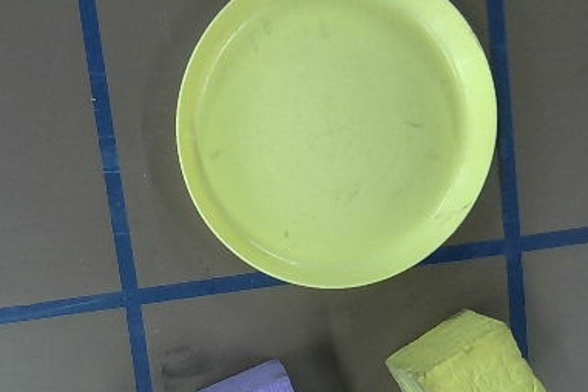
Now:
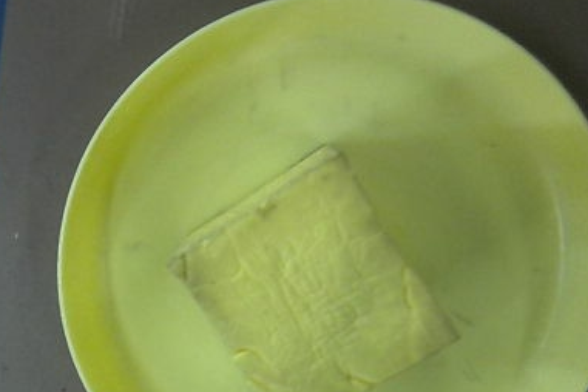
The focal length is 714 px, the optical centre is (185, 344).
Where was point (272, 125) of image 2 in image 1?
[269, 57]
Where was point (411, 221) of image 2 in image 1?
[364, 82]
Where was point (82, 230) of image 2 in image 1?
[186, 150]
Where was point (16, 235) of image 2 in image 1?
[144, 175]
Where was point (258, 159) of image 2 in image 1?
[268, 79]
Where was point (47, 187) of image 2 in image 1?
[153, 140]
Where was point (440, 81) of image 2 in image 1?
[350, 0]
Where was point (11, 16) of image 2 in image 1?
[105, 51]
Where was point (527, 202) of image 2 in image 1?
[422, 48]
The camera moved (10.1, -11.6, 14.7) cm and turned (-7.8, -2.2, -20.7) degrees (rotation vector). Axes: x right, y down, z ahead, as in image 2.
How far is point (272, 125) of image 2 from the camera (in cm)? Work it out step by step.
Same point in image 1: (269, 57)
Lens distortion: small
Without the rotation = (269, 57) rotated by (7.8, 2.2, 20.7) degrees = (424, -6)
Shift in x = 424 − 272 = 152 px
Pixels from centre = 424 − 185 = 239 px
Depth = (focal length × move right − pixels from centre × move ahead) ÷ shift = (714 × 10.1 − 239 × 14.7) ÷ 152 = (7211.4 − 3513.3) ÷ 152 = 3698.1 ÷ 152 = 24.3 cm
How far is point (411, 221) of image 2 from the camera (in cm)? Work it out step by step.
Same point in image 1: (364, 82)
Lens distortion: small
Without the rotation = (364, 82) rotated by (7.8, 2.2, 20.7) degrees = (509, 56)
Shift in y = 56 − 221 = -165 px
Pixels from centre = 56 − 344 = -288 px
Depth = (focal length × move down − pixels from centre × move ahead) ÷ shift = (714 × (-11.6) − (-288) × 14.7) ÷ (-165) = (-8282.4 − (-4233.6)) ÷ (-165) = -4048.8 ÷ (-165) = 24.5 cm
